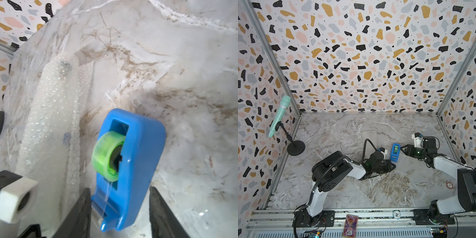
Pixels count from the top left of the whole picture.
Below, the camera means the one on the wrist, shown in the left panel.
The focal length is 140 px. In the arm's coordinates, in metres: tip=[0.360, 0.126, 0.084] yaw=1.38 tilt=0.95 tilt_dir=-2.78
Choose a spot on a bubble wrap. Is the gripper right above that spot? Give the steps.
Bubble wrap: pixel (44, 143)
Going straight down, the gripper lands at: (160, 183)
Gap right in the image ≈ -0.168 m
Gap up in the image ≈ 0.047 m
Image right, in the arm's axes = (cos(yaw), sin(yaw)) = (cos(1.38), sin(1.38)) = (0.190, 0.982)
Image up, in the arm's axes = (-sin(yaw), cos(yaw)) = (-0.982, 0.190)
Move = gap right × image right + gap up × image up = -0.168 × (0.190, 0.982) + 0.047 × (-0.982, 0.190) = (-0.078, -0.156) m
Goal = tip + move = (0.360, 0.126) + (-0.078, -0.156) = (0.282, -0.030) m
Distance to move = √((-0.078)² + (-0.156)²) = 0.174 m
Lined up (within 0.02 m)? 0.174 ≥ 0.02, so no
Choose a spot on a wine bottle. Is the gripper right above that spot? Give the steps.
Wine bottle: pixel (62, 82)
Going straight down, the gripper lands at: (160, 183)
Gap right in the image ≈ -0.143 m
Gap up in the image ≈ 0.141 m
Image right, in the arm's axes = (cos(yaw), sin(yaw)) = (cos(1.38), sin(1.38)) = (0.190, 0.982)
Image up, in the arm's axes = (-sin(yaw), cos(yaw)) = (-0.982, 0.190)
Move = gap right × image right + gap up × image up = -0.143 × (0.190, 0.982) + 0.141 × (-0.982, 0.190) = (-0.166, -0.114) m
Goal = tip + move = (0.360, 0.126) + (-0.166, -0.114) = (0.194, 0.012) m
Distance to move = √((-0.166)² + (-0.114)²) = 0.201 m
Lined up (within 0.02 m)? 0.201 ≥ 0.02, so no
